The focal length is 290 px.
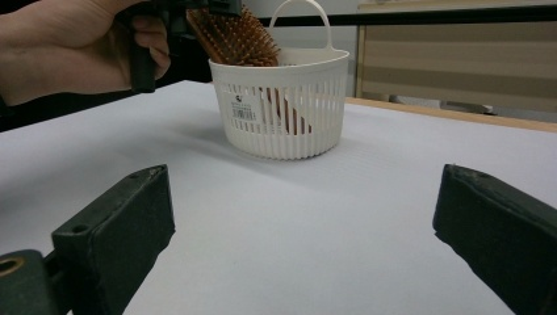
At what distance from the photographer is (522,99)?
113.4 centimetres

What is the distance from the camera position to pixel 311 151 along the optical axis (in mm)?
309

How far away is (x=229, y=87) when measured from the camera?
0.293 meters

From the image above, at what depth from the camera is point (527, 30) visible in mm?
1030

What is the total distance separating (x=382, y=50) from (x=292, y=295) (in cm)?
141.5

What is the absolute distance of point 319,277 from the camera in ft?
0.586

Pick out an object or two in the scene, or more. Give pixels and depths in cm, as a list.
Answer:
- basket (289,124): 28.9 cm

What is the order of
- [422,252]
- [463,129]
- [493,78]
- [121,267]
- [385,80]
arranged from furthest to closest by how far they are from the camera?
[385,80] > [493,78] > [463,129] > [422,252] > [121,267]

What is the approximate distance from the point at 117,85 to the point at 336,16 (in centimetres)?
101.8

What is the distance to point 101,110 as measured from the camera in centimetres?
51.4

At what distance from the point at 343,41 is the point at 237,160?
4.249 ft

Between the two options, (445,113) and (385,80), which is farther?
(385,80)

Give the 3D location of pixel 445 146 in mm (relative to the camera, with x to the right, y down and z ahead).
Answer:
(190, -13, 320)

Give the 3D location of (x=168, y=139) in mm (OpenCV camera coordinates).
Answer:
(-146, -25, 383)

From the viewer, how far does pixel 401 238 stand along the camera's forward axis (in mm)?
203

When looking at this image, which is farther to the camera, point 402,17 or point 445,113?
point 402,17

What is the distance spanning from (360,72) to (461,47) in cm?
44.2

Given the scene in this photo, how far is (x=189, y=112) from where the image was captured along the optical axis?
481mm
